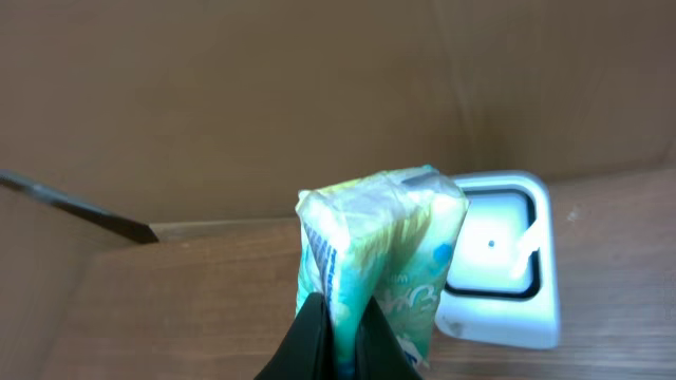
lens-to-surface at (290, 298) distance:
41.6 centimetres
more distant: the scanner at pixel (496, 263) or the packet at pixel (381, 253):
the scanner
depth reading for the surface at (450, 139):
30.7 centimetres
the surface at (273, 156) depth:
37.4 centimetres
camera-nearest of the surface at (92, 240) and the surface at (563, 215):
the surface at (563, 215)
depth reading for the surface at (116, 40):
25.4 centimetres
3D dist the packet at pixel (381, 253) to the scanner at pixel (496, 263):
20.9 centimetres
